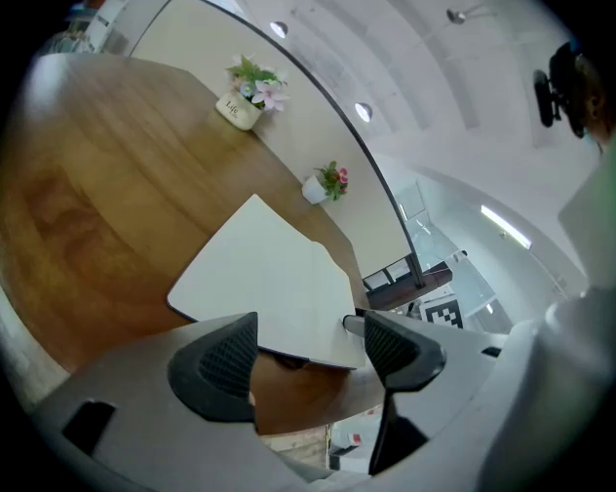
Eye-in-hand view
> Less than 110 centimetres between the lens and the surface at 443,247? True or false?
False.
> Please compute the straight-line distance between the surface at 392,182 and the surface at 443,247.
Just about 195 centimetres.
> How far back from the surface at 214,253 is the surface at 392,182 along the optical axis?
It's 279 centimetres farther away.
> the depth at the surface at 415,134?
That's 254 centimetres.
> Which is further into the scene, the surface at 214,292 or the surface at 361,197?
It's the surface at 361,197.
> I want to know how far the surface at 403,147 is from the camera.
269 centimetres or so.
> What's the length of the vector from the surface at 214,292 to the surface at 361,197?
Around 57 centimetres, point to point.
